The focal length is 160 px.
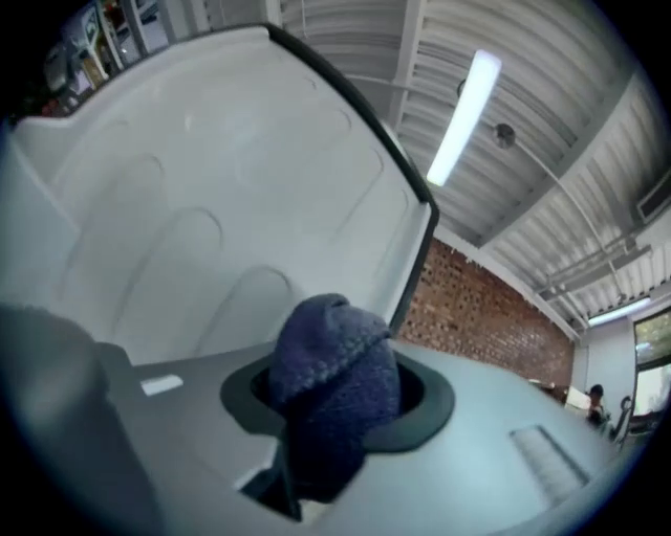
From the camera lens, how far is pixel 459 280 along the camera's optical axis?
1575 mm

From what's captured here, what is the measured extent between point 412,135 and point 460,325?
212.2 cm

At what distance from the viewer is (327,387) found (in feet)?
0.193

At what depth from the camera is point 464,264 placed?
5.416ft

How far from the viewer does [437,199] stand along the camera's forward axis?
5.861ft

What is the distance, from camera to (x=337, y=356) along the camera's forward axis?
6.4 centimetres

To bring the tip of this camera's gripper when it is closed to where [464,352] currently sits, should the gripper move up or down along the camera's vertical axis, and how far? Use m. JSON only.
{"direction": "down", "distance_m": 0.914}

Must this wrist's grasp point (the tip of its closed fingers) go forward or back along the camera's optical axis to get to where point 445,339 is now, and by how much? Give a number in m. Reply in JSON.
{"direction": "forward", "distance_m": 1.230}

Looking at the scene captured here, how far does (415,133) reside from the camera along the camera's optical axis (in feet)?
4.276

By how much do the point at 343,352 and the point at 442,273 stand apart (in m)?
1.959

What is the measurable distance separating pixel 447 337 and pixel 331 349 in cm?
187.2

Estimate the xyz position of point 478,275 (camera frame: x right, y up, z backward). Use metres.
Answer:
(1.792, -0.184, -1.594)

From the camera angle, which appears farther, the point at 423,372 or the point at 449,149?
the point at 449,149

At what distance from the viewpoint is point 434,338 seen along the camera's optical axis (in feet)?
4.431

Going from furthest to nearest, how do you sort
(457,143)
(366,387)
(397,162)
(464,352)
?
(464,352)
(457,143)
(397,162)
(366,387)

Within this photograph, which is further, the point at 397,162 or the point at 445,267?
the point at 445,267

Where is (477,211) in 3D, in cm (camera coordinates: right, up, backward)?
(178.8, 62.8, -156.1)

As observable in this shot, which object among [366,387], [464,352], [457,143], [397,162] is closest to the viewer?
[366,387]

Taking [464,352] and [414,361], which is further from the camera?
[464,352]

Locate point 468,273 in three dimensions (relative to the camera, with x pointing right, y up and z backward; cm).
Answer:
(161.0, -15.3, -160.4)

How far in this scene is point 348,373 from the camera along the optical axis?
0.062 metres

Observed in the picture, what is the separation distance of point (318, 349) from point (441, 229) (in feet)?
7.711

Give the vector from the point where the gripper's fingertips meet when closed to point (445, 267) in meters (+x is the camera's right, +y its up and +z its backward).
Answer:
(1.270, -0.019, -1.524)

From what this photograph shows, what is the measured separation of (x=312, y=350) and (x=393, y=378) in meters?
0.040

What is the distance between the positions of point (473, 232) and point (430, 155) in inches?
49.68

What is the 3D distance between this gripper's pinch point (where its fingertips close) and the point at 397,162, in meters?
0.237

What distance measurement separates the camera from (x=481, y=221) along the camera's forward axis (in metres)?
1.614
